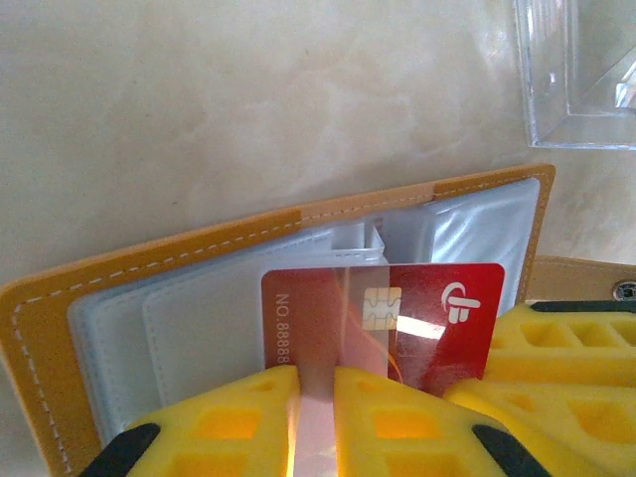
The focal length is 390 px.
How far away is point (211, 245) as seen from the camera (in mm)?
78

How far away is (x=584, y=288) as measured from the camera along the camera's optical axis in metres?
0.150

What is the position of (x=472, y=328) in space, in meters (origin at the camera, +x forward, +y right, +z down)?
(0.090, 0.037, 0.020)

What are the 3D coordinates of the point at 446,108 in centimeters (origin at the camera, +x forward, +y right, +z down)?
(10.8, 3.8, -3.7)

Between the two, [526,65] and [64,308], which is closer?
[64,308]

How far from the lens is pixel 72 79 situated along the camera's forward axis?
61mm

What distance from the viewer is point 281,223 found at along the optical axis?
0.087 metres

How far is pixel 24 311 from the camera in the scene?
0.206 ft

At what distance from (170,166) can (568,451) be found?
0.091 m

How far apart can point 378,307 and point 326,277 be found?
0.014 meters

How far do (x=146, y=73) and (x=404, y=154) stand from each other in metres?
0.066

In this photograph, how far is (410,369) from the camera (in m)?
0.093

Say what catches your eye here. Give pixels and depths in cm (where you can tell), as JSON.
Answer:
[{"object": "red credit card", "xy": [447, 319], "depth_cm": 8.9}, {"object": "clear plastic box", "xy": [575, 70]}, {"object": "orange card holder", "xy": [149, 267], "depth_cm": 7.1}]

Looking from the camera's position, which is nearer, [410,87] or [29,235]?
[29,235]

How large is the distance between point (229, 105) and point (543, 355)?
9.3cm

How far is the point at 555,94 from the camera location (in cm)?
13.2

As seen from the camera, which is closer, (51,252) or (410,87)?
(51,252)

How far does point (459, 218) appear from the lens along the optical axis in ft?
0.356
